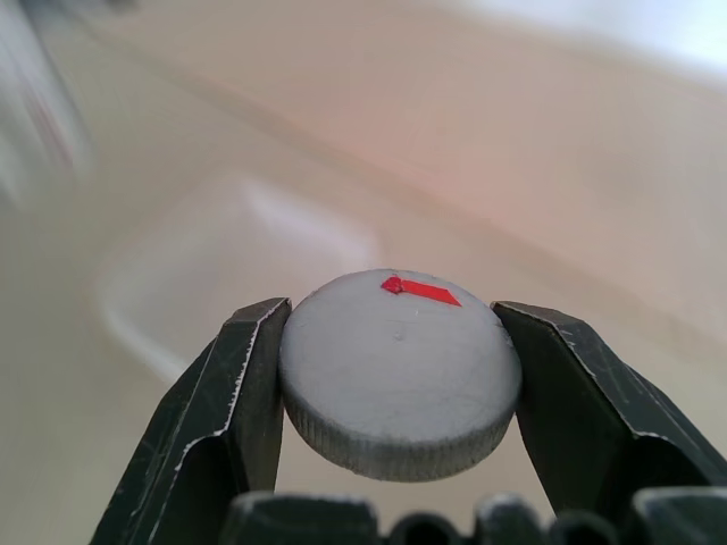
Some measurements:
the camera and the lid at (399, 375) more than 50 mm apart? yes
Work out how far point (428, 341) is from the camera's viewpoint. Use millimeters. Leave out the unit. 87
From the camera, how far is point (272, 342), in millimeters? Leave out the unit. 84
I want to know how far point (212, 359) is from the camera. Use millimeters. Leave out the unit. 70
